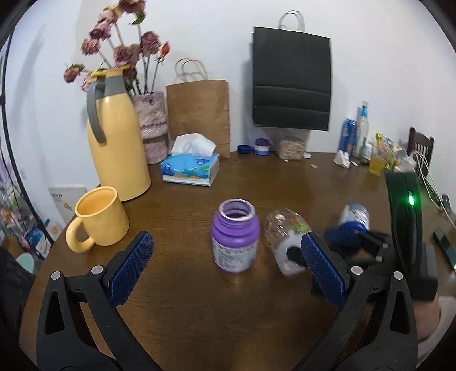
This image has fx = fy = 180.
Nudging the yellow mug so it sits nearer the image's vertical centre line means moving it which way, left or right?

right

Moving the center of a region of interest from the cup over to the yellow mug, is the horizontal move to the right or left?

left

